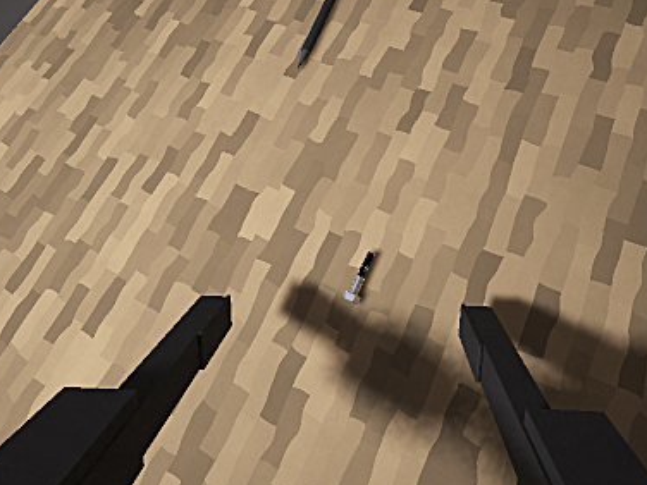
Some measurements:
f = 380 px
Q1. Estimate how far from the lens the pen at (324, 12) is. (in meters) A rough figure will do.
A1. 0.25

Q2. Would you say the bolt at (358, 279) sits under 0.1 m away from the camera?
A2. no

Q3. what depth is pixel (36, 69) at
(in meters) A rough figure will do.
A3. 0.32

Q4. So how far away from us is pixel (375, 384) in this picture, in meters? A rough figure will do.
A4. 0.20

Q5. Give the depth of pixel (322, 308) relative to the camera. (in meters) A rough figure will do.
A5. 0.21

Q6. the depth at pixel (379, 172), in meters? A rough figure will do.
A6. 0.22

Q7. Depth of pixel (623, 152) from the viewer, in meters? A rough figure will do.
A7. 0.18

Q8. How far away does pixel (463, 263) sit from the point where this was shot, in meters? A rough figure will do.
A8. 0.20

